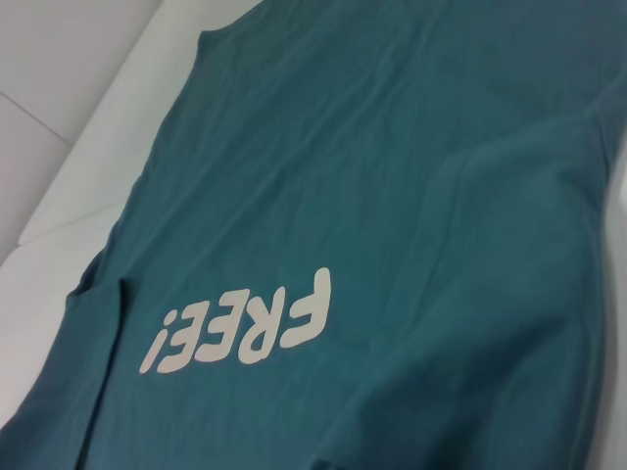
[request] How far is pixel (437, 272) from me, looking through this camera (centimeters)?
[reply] 28.8 cm, roughly.
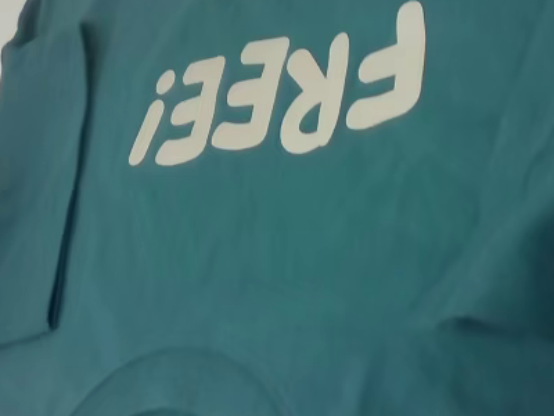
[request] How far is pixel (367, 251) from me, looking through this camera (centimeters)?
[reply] 28.8 cm, roughly.
